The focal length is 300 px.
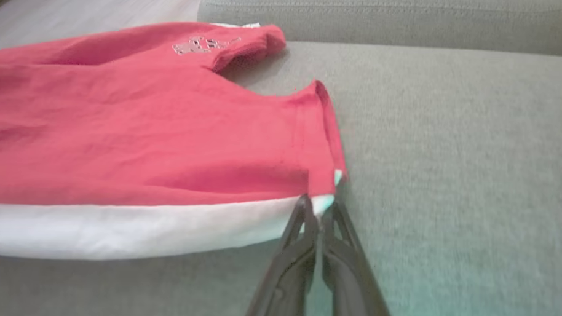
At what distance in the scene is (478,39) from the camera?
357 millimetres

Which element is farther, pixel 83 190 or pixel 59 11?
pixel 59 11

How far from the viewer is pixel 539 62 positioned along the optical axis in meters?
0.214

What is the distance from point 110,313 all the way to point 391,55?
25.6cm

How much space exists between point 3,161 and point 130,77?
0.282ft

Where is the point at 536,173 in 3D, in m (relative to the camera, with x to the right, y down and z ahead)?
(0.134, 0.007, 0.143)

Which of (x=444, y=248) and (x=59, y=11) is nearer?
(x=444, y=248)

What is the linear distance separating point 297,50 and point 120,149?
170 millimetres

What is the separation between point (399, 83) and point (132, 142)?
0.590 ft

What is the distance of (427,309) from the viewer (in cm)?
11.5

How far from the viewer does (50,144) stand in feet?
0.604

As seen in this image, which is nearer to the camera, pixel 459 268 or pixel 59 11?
pixel 459 268

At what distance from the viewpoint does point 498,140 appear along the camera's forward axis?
16.3 centimetres

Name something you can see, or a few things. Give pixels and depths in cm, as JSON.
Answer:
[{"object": "garment", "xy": [106, 136], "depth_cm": 18.6}]

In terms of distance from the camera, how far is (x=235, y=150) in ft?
0.543

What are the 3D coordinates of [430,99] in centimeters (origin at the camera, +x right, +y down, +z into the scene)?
(10.2, -4.0, 19.9)

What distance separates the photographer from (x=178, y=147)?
17.5 centimetres

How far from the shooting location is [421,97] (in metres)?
0.202
